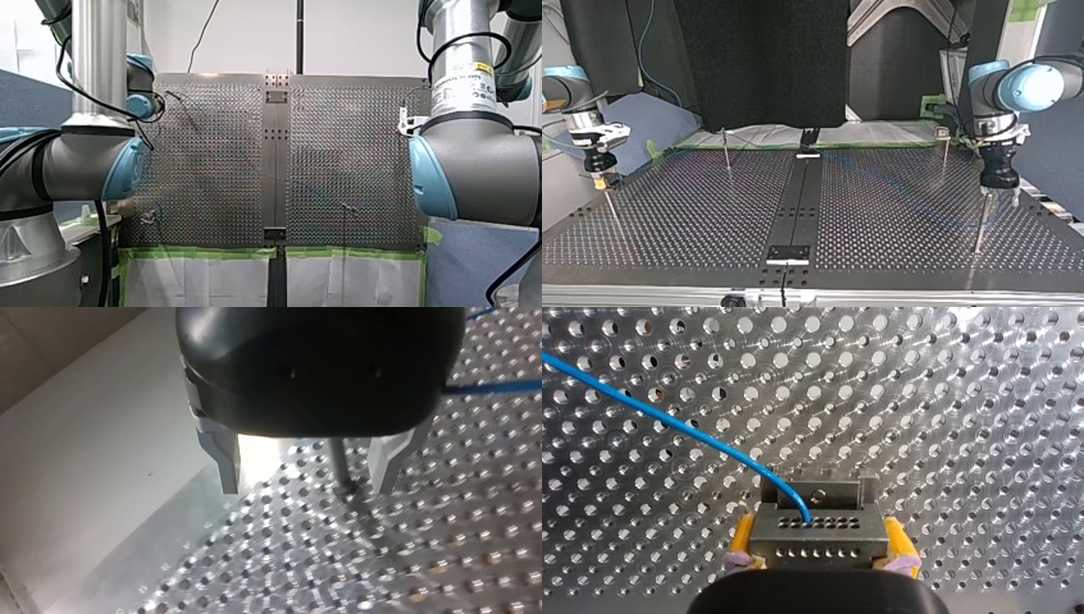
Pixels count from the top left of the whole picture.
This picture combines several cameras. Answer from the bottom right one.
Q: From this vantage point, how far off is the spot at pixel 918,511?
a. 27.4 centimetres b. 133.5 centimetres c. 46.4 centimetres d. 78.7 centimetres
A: a
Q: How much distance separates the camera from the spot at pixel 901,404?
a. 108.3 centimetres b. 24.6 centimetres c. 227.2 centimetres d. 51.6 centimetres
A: b
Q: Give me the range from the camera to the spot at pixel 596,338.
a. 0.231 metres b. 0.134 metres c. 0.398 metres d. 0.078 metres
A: a
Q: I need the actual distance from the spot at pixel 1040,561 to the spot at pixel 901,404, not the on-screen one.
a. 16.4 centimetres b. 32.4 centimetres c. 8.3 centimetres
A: a
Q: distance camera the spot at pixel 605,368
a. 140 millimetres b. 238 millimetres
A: b
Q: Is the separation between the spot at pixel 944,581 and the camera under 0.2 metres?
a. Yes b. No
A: b
